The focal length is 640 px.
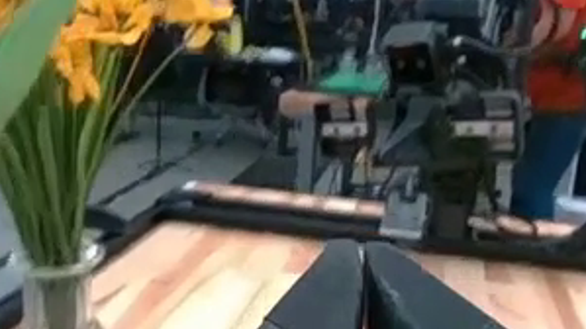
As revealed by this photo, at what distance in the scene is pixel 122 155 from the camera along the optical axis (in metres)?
4.547

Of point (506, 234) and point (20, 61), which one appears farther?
point (506, 234)

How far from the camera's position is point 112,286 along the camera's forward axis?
63.3 cm

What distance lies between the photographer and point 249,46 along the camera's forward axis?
4.973m

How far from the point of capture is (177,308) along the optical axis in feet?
1.960

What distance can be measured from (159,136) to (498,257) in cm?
452.5

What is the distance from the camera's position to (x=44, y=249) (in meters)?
0.339

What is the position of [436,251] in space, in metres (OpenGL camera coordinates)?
(0.173, -0.106, -0.768)

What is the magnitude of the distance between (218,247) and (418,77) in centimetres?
32.6

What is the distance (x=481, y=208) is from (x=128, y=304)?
17.17 inches

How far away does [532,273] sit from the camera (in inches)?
28.49

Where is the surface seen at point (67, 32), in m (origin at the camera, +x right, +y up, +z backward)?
(-0.094, 0.055, -0.267)

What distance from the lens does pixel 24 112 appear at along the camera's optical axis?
0.294 metres

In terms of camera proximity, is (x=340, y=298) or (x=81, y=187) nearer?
(x=340, y=298)

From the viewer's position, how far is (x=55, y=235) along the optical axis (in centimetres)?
33.4

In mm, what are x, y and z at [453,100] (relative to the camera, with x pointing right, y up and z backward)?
(136, 54, -537)

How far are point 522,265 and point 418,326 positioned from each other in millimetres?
723

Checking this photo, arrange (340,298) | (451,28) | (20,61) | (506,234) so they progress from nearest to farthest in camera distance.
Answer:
1. (340,298)
2. (20,61)
3. (451,28)
4. (506,234)

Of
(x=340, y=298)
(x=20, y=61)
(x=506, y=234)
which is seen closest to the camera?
(x=340, y=298)

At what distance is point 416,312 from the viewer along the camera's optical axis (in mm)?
77

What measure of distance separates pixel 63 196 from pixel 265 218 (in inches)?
19.94

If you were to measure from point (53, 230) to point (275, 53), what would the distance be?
4.482m
